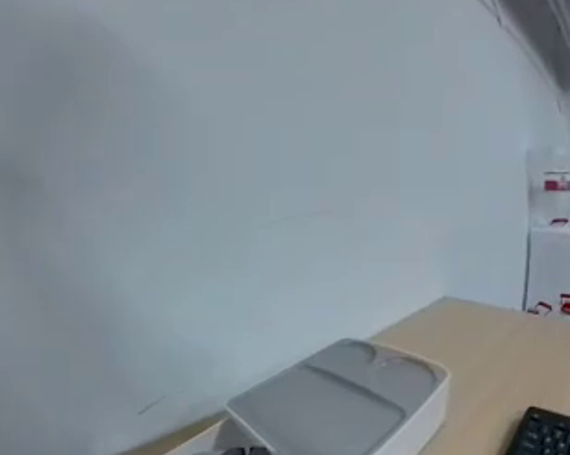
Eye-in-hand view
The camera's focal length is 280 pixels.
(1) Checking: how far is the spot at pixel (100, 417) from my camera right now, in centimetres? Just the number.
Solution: 30.4
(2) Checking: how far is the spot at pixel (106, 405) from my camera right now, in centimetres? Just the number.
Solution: 31.2
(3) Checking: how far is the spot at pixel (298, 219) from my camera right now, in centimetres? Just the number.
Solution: 52.7
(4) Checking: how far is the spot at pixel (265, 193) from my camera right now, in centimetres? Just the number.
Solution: 49.2
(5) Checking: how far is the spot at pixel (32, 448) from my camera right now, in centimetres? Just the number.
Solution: 23.3
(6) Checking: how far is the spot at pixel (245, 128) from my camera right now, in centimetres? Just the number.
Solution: 47.8
